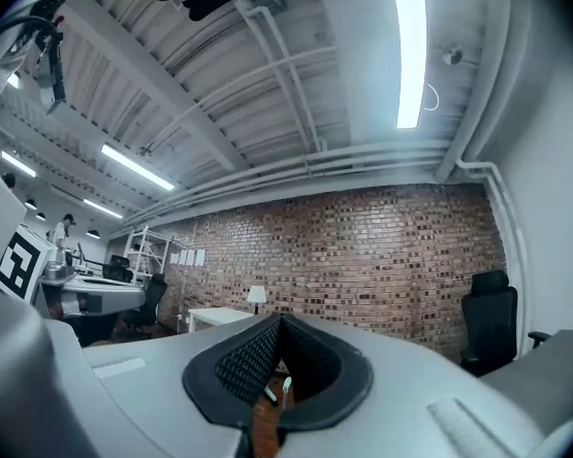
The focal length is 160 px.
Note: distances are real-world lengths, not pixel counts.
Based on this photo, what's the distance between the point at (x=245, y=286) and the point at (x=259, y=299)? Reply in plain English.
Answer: The 3D distance between the point at (x=245, y=286) and the point at (x=259, y=299) comes to 1.8 feet.
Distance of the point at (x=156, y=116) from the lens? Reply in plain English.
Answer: The point at (x=156, y=116) sits 4.8 feet from the camera.
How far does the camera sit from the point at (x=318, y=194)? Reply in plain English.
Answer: Relative to the camera, the point at (x=318, y=194) sits at a depth of 7.0 feet.
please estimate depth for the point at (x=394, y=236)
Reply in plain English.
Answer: The z-distance from the camera to the point at (x=394, y=236) is 5.2 feet.
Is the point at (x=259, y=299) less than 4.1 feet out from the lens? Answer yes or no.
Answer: no
